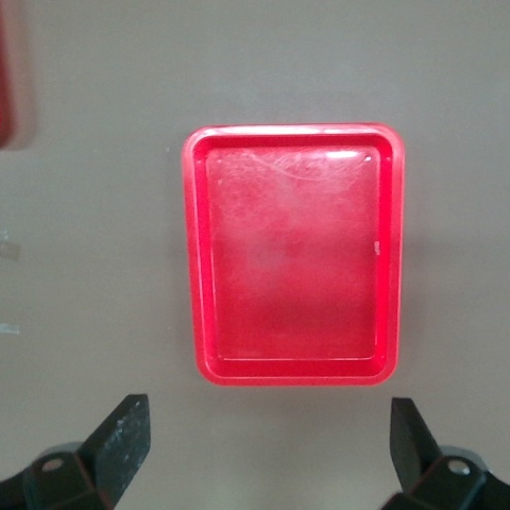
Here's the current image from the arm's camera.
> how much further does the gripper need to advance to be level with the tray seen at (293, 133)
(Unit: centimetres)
35.1
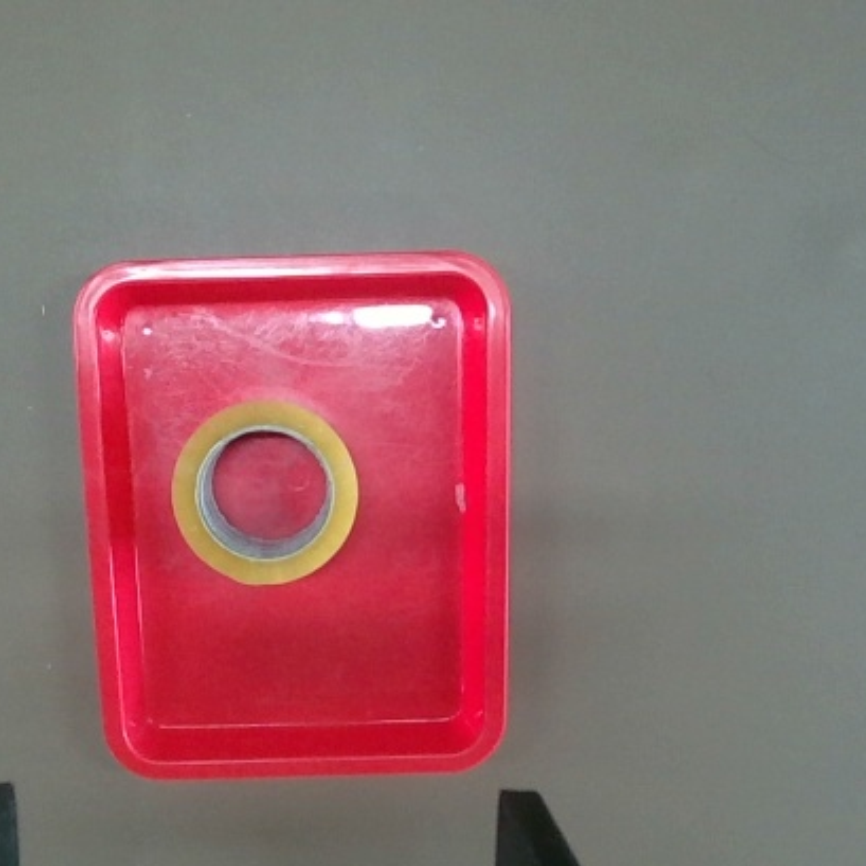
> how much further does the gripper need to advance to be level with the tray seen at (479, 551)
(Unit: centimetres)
37.0
